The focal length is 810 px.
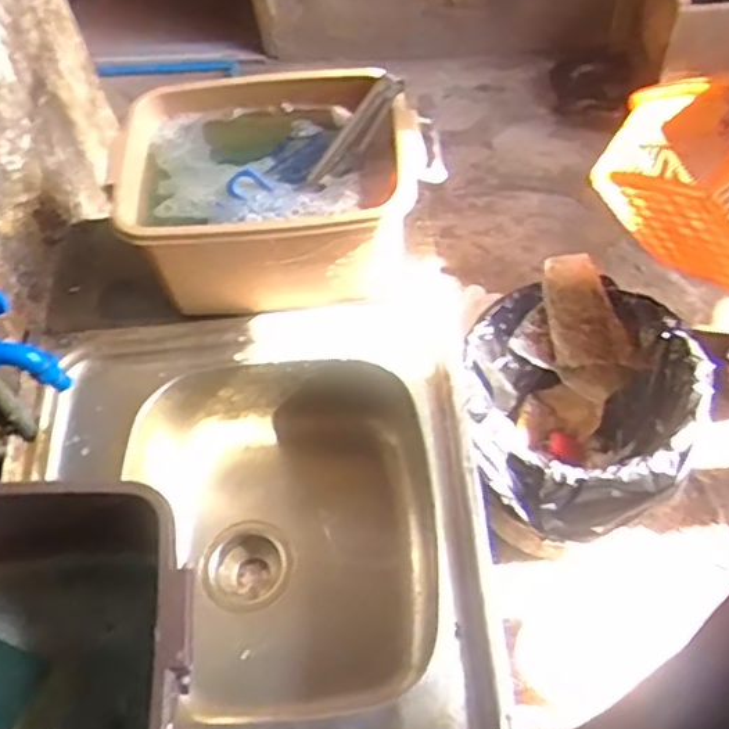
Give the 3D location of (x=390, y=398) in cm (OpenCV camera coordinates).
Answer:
(3.1, 4.1, 98.2)

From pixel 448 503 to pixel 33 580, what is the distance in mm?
411

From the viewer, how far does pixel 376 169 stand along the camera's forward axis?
35.31 inches

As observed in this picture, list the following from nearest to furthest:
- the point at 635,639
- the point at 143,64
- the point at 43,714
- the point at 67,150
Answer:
the point at 43,714, the point at 67,150, the point at 635,639, the point at 143,64

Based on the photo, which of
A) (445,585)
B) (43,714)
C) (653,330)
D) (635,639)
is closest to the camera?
(43,714)

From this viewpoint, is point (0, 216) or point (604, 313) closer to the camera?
point (0, 216)

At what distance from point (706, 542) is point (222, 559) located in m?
0.916

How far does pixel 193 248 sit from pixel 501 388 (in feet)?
2.314

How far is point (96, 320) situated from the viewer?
100.8 centimetres

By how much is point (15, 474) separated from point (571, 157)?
150.3cm

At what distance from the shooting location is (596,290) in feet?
4.221

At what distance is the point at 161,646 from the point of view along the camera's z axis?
2.004ft

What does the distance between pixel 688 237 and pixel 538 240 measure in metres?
0.549

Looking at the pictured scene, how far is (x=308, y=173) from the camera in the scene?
35.64 inches

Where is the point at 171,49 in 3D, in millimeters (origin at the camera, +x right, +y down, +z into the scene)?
(-486, -793, 2038)

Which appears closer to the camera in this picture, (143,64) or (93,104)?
(93,104)

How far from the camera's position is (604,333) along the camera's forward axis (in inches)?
53.39

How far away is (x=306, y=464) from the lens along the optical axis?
103.3 cm

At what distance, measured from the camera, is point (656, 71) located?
2068 millimetres

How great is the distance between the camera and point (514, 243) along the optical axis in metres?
1.845

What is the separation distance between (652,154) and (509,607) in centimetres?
81.7

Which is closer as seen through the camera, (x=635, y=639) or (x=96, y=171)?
(x=96, y=171)

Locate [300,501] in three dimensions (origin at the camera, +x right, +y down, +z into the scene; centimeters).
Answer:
(-8.1, 17.1, 102.0)
